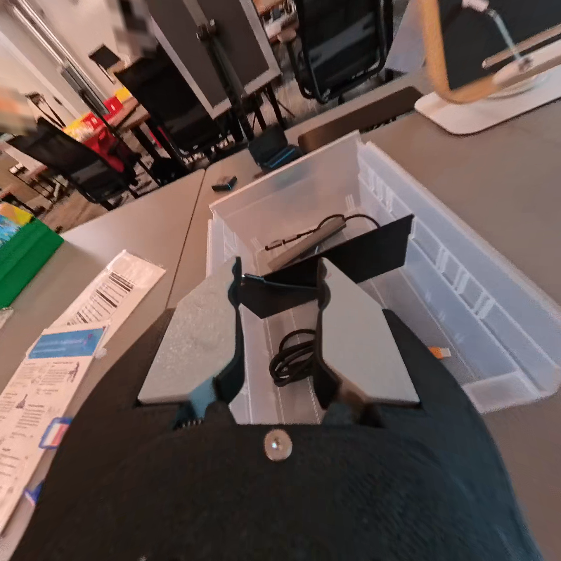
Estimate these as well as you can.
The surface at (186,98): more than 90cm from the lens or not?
Yes
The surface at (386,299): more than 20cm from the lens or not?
Yes
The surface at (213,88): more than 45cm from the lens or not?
Yes
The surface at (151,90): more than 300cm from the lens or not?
No
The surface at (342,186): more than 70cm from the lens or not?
No
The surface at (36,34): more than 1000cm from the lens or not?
No
